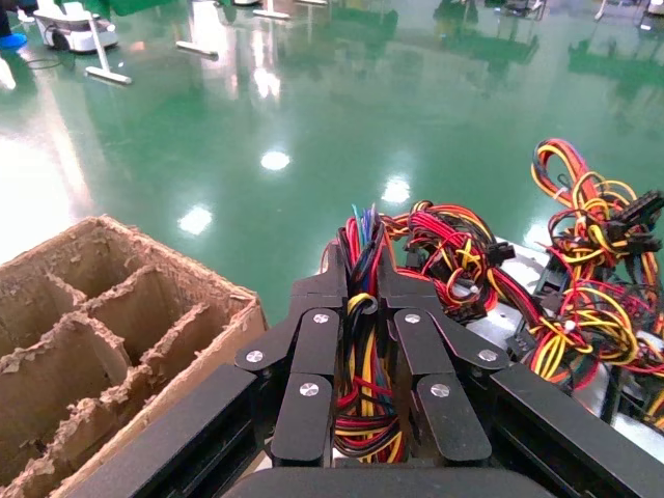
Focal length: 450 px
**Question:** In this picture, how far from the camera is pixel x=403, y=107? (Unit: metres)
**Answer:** About 3.286 m from the camera.

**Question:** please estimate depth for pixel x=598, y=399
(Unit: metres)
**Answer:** Looks like 0.314 m.

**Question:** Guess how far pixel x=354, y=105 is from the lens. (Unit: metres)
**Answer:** That's 3.291 m.

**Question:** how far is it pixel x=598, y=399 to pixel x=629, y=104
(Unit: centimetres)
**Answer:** Straight line: 398.5 cm.

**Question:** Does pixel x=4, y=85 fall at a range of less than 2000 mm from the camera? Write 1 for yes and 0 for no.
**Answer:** 0

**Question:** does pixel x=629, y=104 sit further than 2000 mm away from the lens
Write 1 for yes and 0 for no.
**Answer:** 1

